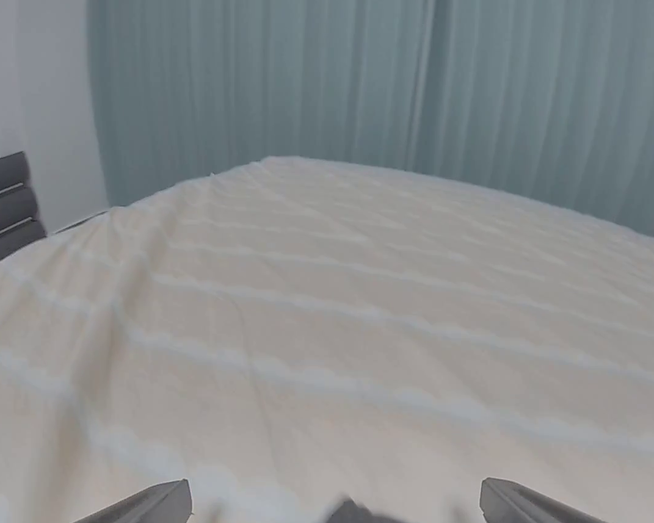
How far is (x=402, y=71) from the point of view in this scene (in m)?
1.129

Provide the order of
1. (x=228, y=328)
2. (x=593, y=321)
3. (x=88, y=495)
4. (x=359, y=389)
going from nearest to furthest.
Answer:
(x=88, y=495), (x=359, y=389), (x=228, y=328), (x=593, y=321)

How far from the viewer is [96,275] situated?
27.5 cm

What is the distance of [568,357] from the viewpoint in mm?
200

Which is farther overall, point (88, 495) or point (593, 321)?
point (593, 321)

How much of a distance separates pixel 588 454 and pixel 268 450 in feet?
0.577

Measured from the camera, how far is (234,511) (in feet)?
0.321

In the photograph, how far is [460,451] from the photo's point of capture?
0.128 m

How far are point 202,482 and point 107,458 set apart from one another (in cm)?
5.2

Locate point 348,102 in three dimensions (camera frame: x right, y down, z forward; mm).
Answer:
(81, -638, 1232)

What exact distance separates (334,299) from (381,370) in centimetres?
8.4

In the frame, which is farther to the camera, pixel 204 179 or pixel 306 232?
pixel 204 179

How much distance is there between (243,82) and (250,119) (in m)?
0.164

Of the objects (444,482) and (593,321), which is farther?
(593,321)

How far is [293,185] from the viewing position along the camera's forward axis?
0.642m

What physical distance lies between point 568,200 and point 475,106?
522mm

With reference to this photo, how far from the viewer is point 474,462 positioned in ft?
0.401

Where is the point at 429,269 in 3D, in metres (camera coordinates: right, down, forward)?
(0.105, 0.006, 0.318)

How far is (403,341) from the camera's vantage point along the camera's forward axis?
0.680 feet

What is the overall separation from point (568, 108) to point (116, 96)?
208.5 cm

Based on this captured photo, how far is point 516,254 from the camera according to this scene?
0.391 metres

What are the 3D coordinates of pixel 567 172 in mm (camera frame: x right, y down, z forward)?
(932, -393, 1069)

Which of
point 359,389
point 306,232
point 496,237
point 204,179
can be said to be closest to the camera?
point 359,389
